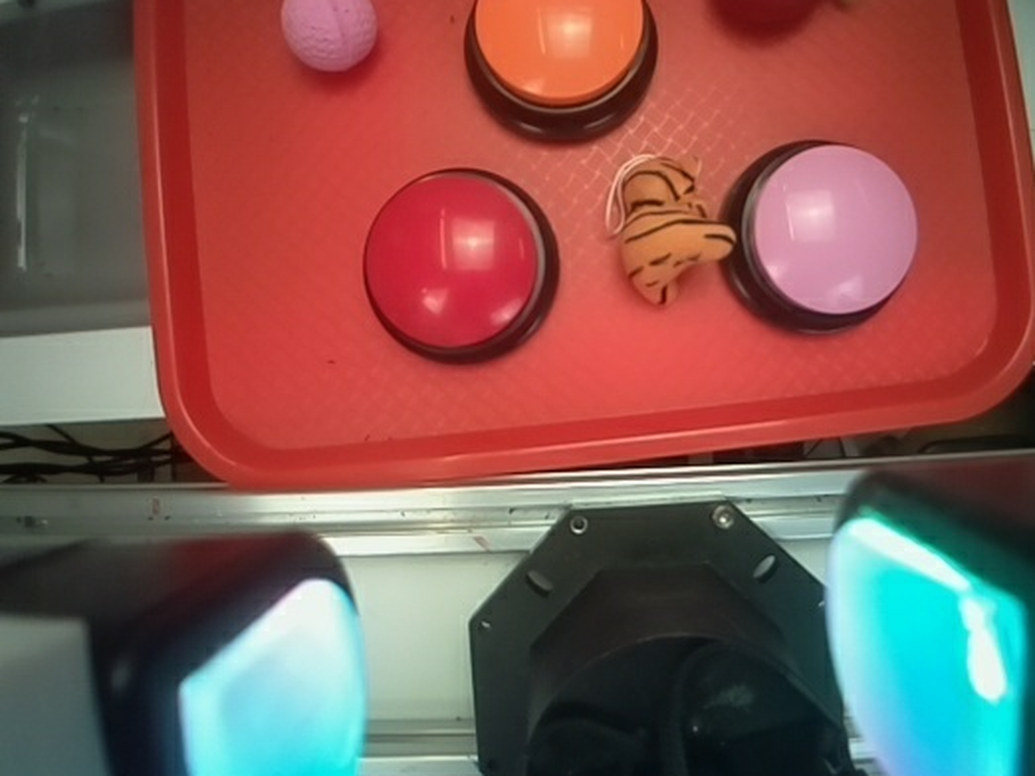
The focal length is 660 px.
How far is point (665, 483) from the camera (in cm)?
30.2
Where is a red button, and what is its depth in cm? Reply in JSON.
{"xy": [455, 260], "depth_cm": 28.1}
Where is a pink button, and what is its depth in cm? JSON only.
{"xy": [825, 233], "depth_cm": 28.0}
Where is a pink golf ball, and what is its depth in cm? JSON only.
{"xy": [332, 20], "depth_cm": 28.1}
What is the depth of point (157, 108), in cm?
29.9
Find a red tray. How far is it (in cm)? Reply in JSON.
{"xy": [238, 429], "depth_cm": 30.5}
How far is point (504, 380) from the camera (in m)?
0.307
